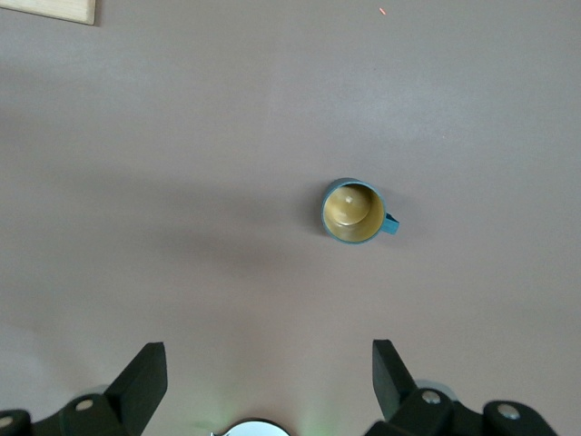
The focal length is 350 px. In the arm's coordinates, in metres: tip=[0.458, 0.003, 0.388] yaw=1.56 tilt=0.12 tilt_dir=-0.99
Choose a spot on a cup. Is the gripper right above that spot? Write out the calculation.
Cup: at (353, 210)
Spot straight below the gripper: (308, 211)
Gap right in the image ≈ 0.070 m
Gap up in the image ≈ 0.003 m
Image right, in the arm's axes = (cos(yaw), sin(yaw)) = (cos(1.56), sin(1.56)) = (0.011, 1.000)
Image up, in the arm's axes = (-sin(yaw), cos(yaw)) = (-1.000, 0.011)
Move = gap right · image right + gap up · image up = 0.070 · (0.011, 1.000) + 0.003 · (-1.000, 0.011) = (-0.002, 0.070) m
New position = tip + move = (0.458, 0.003) + (-0.002, 0.070) = (0.456, 0.073) m
Length of the move = √((-0.002)² + 0.070²) = 0.070 m
Lined up (within 0.02 m)? 0.070 ≥ 0.02, so no
